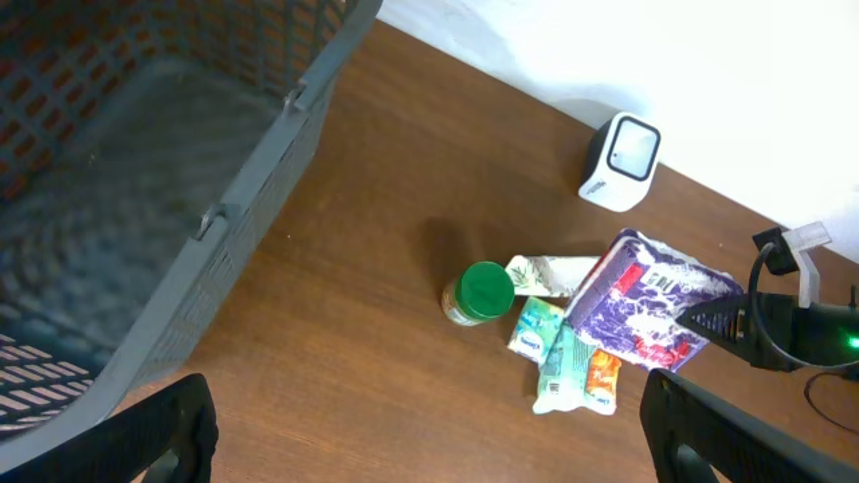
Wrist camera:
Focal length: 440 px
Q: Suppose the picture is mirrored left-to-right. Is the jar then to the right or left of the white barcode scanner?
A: right
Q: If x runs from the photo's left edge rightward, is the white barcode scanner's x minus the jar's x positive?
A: yes
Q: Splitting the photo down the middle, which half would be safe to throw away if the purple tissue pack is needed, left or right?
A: left
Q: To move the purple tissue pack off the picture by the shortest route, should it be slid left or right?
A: right
